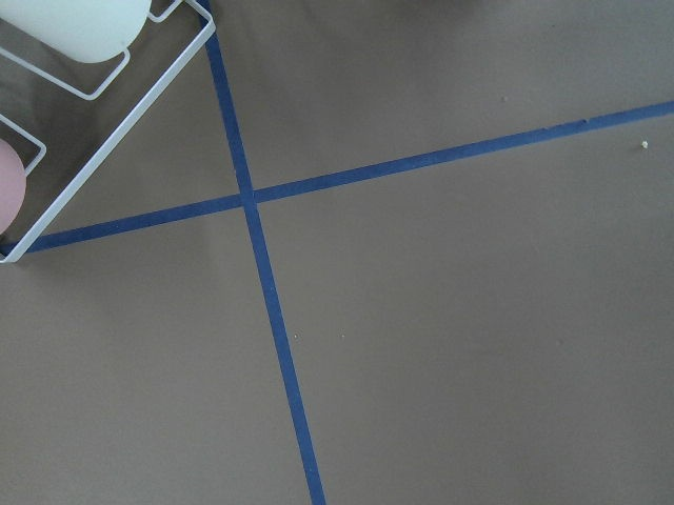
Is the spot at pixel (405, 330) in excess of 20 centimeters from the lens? Yes.
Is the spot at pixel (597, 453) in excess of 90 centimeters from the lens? No.
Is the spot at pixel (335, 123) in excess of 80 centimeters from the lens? No.
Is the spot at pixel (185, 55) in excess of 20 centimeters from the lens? Yes.
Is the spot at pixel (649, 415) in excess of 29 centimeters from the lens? Yes.
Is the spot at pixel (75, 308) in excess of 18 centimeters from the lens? Yes.
